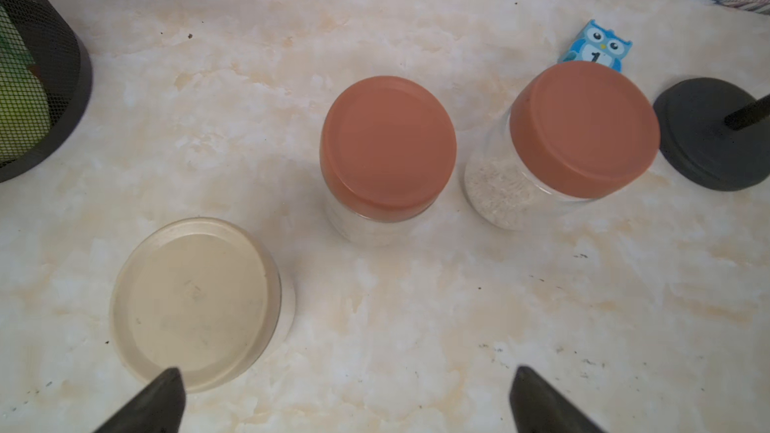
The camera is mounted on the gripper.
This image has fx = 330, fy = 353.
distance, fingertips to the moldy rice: 8.0 inches.
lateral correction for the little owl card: Right.
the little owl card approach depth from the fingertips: 12.7 inches.
